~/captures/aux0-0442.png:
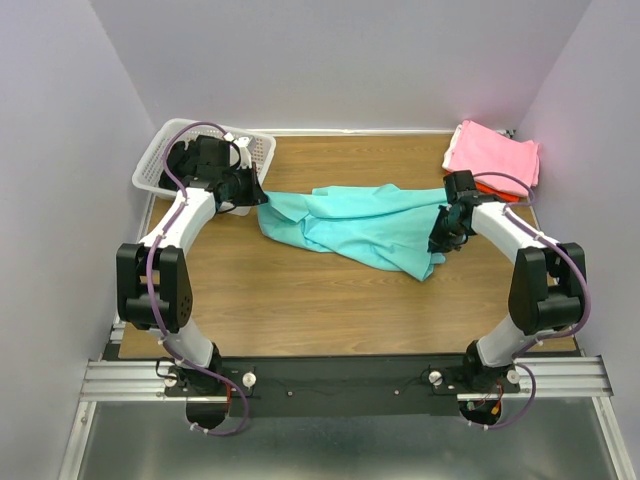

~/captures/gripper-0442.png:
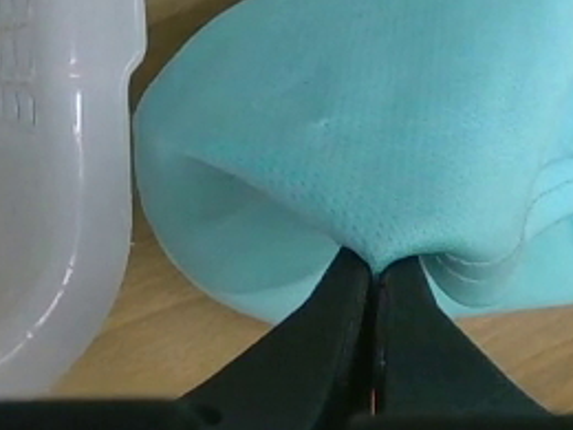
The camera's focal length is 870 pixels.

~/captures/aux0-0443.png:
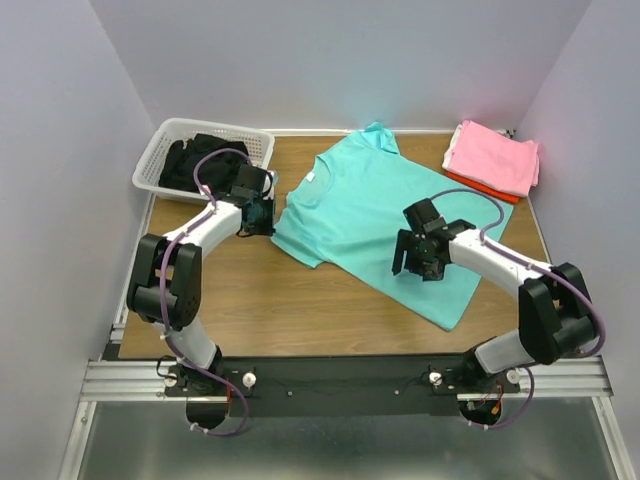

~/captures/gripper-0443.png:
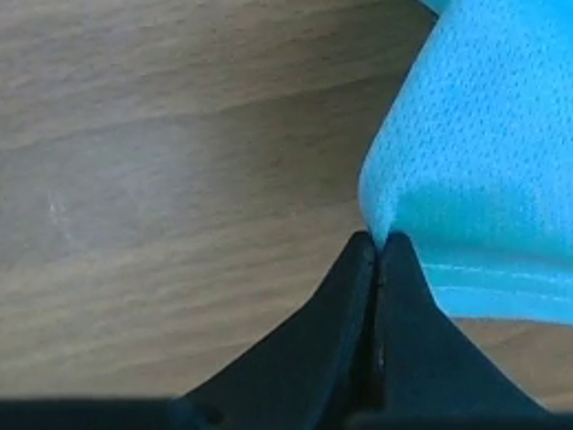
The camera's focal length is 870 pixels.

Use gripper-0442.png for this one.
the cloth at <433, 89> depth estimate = 6 in
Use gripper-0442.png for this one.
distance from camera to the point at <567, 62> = 7 in
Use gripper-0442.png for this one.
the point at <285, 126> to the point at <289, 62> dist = 1 in
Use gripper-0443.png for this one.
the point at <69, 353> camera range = 8 in
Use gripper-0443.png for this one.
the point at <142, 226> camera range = 8 in
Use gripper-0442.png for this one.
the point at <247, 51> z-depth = 8 in
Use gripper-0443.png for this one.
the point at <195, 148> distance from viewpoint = 7 in
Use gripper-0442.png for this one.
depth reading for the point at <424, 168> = 6 in
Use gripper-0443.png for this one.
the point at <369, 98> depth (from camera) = 7 in
